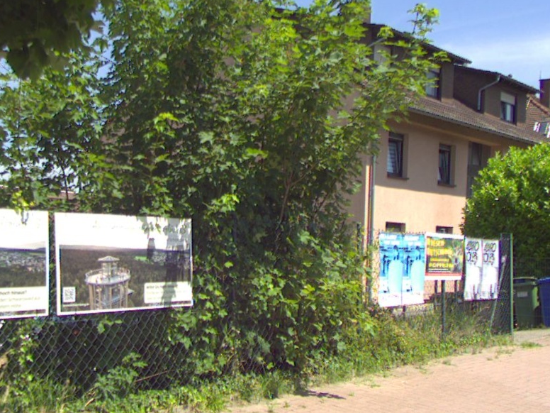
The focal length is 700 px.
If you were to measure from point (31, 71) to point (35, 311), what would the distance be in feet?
7.35

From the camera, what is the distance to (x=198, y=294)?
6047 mm

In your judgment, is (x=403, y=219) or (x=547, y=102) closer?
(x=403, y=219)

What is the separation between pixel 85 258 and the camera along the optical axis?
4.93 meters

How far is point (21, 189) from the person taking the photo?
5.58 metres

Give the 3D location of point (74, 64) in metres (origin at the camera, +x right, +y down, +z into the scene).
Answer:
(-0.87, -0.60, 2.98)

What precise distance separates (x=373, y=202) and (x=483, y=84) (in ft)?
34.0

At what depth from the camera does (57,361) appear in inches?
275

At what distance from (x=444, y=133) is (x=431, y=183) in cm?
175

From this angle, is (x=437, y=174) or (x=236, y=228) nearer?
(x=236, y=228)

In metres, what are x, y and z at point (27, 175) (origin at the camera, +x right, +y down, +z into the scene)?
(-2.09, -0.27, 5.74)

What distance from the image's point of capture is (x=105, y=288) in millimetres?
5080

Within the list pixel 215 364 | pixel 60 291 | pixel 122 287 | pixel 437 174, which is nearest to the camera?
pixel 60 291

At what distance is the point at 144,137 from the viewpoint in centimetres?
584

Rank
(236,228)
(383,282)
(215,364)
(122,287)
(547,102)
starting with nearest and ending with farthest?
(122,287) < (236,228) < (215,364) < (383,282) < (547,102)

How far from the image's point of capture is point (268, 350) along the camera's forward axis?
693cm

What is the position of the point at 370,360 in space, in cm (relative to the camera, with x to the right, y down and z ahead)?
(102, 166, 813)

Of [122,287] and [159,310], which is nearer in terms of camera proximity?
[122,287]

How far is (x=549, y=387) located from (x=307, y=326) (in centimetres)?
264

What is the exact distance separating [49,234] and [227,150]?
1955 millimetres

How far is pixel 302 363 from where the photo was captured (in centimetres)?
723

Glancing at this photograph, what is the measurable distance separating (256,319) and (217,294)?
60 centimetres

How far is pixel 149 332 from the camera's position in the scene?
227 inches
